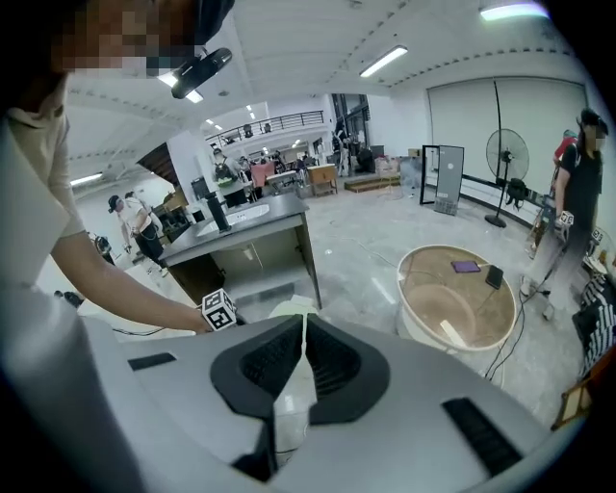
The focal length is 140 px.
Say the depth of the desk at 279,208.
74 cm

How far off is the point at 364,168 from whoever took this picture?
447 cm

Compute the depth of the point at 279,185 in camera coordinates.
399 cm

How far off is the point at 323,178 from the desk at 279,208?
314 cm

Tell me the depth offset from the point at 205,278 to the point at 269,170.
266 cm

